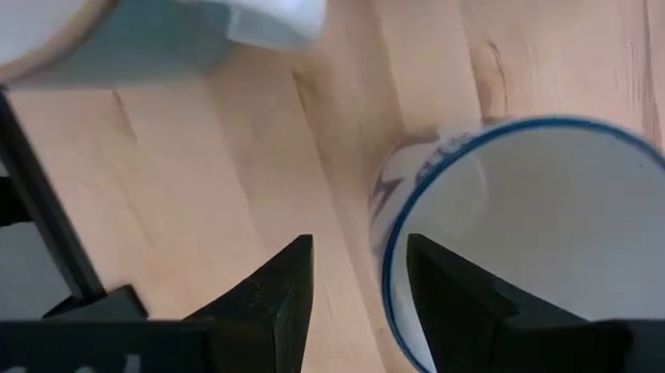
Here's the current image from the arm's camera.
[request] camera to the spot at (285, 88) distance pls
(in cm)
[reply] 18.1
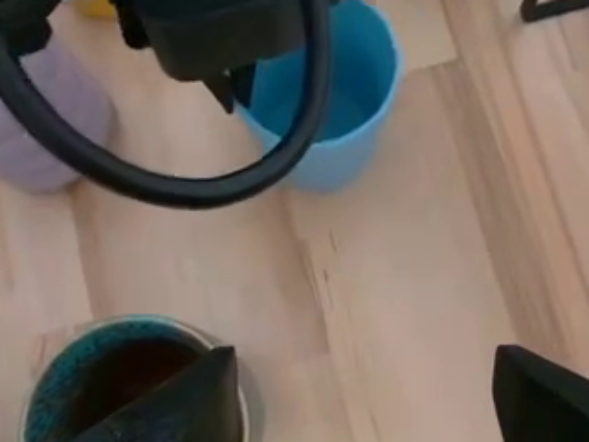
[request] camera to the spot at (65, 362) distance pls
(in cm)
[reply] 26.4
